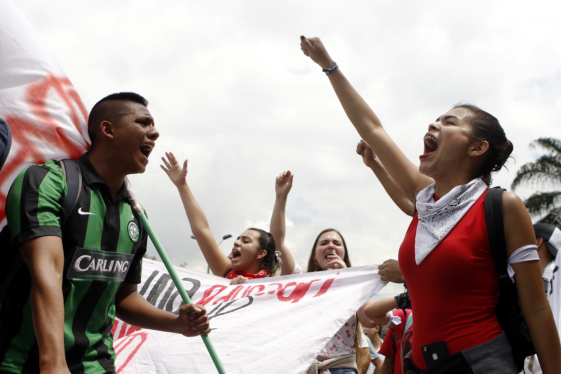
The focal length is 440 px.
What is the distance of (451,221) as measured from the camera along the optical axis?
75.4 inches

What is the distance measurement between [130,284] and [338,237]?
2.82 m

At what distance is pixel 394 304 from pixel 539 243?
4.91ft

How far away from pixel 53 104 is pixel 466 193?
1.95 meters

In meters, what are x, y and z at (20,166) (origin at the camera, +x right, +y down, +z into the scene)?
(-1.12, -0.09, 1.89)

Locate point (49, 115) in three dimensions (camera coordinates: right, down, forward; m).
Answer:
(-1.08, -0.33, 2.04)

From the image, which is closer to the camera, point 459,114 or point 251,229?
point 459,114

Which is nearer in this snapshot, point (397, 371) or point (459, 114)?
point (459, 114)

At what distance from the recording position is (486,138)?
214 centimetres

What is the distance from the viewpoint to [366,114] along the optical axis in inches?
97.9

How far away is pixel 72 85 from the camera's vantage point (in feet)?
7.33

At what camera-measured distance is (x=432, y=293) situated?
1.87m

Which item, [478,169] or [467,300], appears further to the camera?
[478,169]

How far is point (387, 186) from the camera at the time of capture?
288cm

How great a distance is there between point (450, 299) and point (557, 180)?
83.7 feet

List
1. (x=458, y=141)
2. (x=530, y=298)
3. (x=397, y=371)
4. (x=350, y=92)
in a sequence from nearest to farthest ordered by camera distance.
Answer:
(x=530, y=298) < (x=458, y=141) < (x=350, y=92) < (x=397, y=371)

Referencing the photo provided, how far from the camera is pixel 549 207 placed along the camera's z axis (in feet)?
75.9

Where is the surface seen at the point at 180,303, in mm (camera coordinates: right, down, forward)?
(-802, 934, 3512)

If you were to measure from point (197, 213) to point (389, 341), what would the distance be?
2388mm

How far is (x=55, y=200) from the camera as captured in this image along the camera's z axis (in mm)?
1660

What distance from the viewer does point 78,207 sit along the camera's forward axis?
69.2 inches

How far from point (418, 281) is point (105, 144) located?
156cm

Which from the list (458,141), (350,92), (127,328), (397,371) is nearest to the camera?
(458,141)
